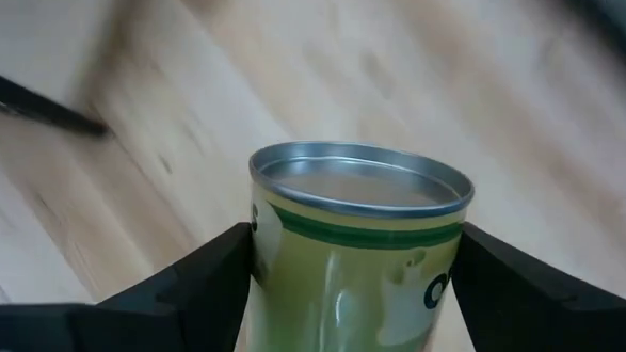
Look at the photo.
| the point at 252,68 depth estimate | 10.0 inches |
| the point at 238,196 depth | 9.5 inches |
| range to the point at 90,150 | 9.6 inches |
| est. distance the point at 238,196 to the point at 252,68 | 3.7 inches |
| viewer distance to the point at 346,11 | 10.2 inches |
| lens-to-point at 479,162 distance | 9.6 inches |
